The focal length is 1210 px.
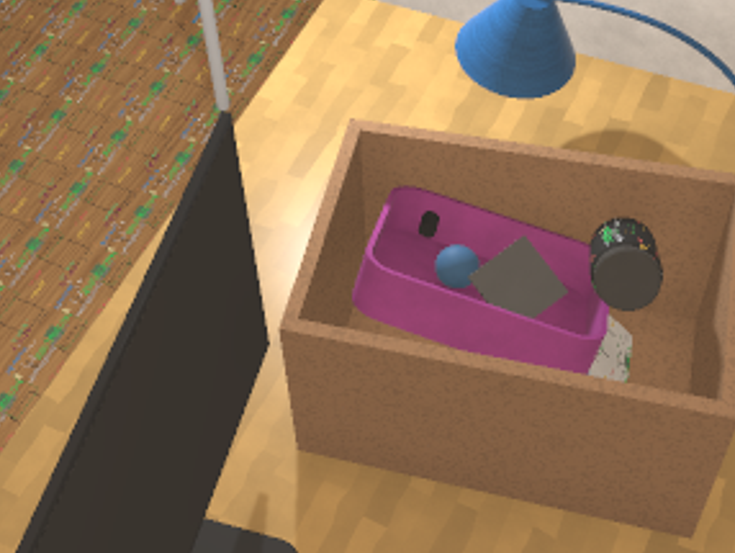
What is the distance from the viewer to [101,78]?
2657 millimetres

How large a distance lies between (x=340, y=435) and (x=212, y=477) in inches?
5.99

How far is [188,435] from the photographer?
1004 mm

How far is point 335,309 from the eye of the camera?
1.241 meters

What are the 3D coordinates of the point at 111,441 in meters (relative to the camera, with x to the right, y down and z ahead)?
(-0.176, 0.114, 0.830)

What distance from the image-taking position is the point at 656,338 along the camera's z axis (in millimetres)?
1311

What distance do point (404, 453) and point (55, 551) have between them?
483mm

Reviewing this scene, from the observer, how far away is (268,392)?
4.216 ft

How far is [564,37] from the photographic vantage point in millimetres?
1322

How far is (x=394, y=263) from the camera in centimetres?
121.6

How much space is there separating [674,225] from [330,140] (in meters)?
0.459

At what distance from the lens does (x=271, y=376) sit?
1.296 meters

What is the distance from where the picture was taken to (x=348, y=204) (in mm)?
1211

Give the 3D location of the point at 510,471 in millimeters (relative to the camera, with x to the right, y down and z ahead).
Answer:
(131, 182, 1169)

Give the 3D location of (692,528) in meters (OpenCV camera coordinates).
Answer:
(0.294, 0.229, 1.167)

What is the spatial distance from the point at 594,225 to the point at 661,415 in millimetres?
267
